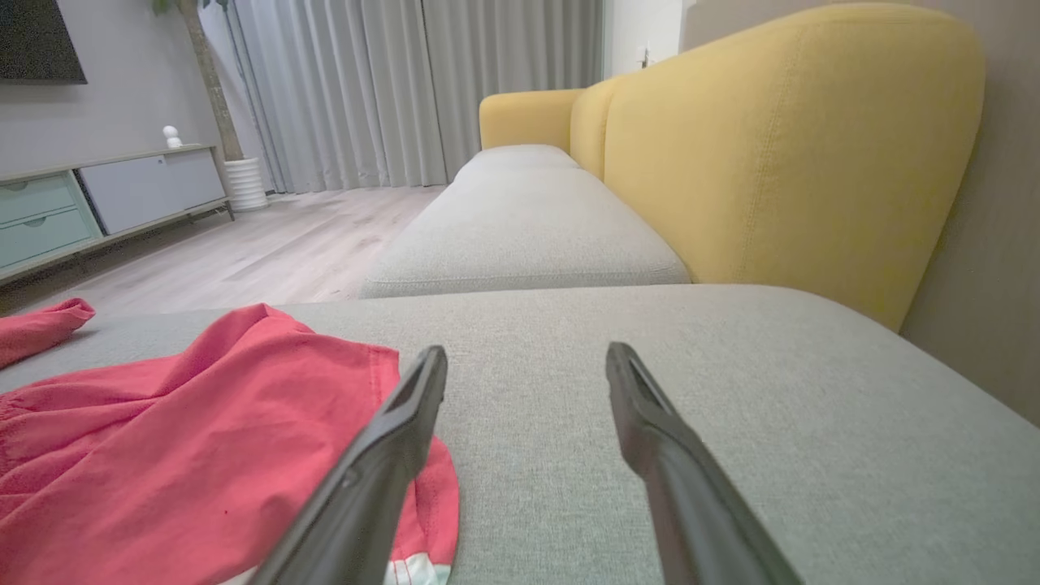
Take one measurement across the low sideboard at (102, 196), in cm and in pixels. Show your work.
True span ≈ 37.2 cm
Opposite edges: (93, 162), (114, 241)
Span in pixels = √((114 − 93)² + (241 − 162)²) = 82 px
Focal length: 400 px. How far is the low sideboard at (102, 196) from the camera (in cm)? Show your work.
Distance from the camera = focal length × true span / span in pixels = 400 × 37.2 / 82 = 181.5 cm
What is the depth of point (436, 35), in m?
3.15
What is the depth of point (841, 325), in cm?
37.3
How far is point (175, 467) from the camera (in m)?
0.19
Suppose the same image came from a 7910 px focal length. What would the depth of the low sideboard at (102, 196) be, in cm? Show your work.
Distance from the camera = focal length × true span / span in pixels = 7910 × 37.2 / 82 = 3588.4 cm
